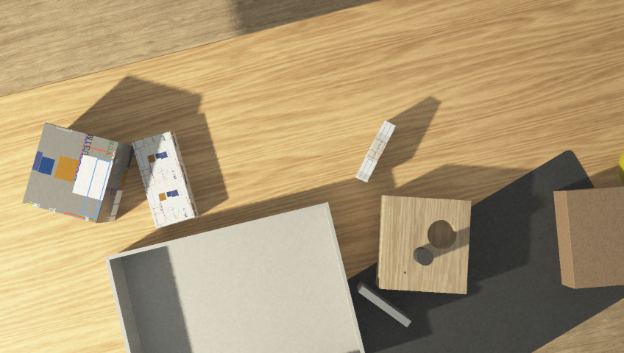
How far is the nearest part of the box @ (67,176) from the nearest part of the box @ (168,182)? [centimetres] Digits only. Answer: 0.6
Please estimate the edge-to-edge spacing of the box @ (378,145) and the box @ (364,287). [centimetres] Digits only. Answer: 16.3
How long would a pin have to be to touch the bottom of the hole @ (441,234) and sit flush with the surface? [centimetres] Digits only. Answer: 3.0
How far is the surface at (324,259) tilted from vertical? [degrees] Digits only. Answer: 90
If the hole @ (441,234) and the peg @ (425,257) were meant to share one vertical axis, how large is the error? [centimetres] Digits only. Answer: 4.6
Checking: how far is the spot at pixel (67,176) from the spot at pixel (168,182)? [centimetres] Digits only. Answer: 15.5
